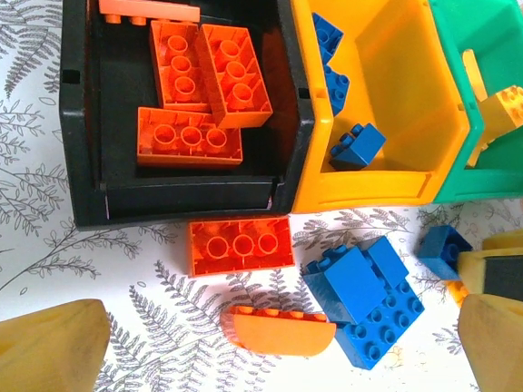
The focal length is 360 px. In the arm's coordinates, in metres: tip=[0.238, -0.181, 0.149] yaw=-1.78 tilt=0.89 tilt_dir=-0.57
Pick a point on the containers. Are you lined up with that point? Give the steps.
Containers: pixel (382, 188)
Where the gripper would land if it went straight down: (191, 317)
Gap right in the image ≈ 0.118 m
Gap up in the image ≈ 0.083 m
Image right, in the arm's axes = (cos(yaw), sin(yaw)) = (cos(-1.78), sin(-1.78)) = (-0.208, -0.978)
Image up, in the arm's axes = (-sin(yaw), cos(yaw)) = (0.978, -0.208)
Move = gap right × image right + gap up × image up = 0.118 × (-0.208, -0.978) + 0.083 × (0.978, -0.208) = (0.057, -0.133) m
New position = tip + move = (0.238, -0.181) + (0.057, -0.133) = (0.295, -0.314) m
Distance to move = √(0.057² + (-0.133)²) = 0.145 m
Lined up (within 0.02 m)? 0.145 ≥ 0.02, so no
